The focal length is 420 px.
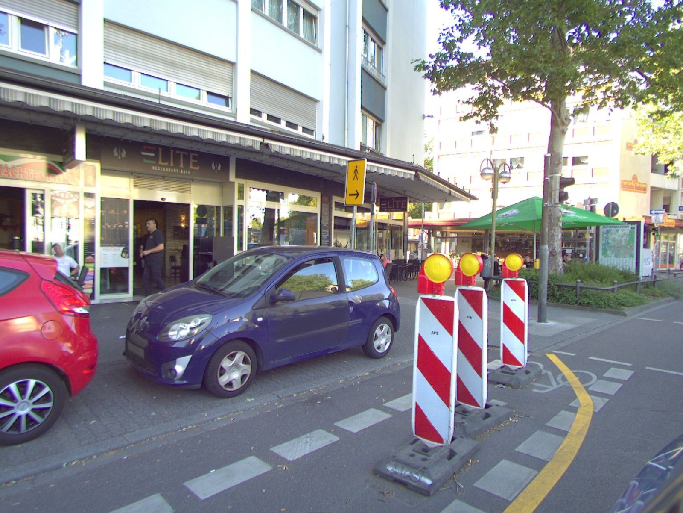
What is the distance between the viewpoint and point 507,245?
138 ft

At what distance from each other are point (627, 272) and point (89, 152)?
605 inches

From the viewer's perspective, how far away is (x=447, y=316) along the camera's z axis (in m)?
9.14

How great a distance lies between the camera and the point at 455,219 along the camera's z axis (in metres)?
32.4

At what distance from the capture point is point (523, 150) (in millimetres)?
32328

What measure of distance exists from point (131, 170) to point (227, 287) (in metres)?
6.45

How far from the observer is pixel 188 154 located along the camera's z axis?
980 centimetres

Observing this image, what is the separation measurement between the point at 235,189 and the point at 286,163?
178 centimetres

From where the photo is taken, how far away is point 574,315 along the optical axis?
31.7ft

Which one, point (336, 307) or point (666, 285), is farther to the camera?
point (666, 285)

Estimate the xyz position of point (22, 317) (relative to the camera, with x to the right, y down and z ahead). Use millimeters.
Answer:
(-2408, 446, 3086)

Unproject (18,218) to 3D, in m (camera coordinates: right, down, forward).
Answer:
(-9.95, -1.13, 12.54)

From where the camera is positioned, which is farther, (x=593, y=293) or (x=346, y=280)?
(x=593, y=293)

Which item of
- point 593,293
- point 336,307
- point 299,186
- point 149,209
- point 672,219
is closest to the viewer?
point 336,307

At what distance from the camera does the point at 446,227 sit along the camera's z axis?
121 ft

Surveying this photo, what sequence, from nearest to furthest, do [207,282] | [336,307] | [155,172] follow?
[207,282] → [336,307] → [155,172]

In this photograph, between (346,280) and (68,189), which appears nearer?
(346,280)

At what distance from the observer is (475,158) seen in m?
33.9

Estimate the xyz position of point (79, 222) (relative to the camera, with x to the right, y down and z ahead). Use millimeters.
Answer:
(-5266, -643, 8242)

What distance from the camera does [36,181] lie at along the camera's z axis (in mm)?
7723

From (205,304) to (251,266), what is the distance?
857 mm

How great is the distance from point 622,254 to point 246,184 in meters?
13.6

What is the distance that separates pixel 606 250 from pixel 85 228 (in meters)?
16.9
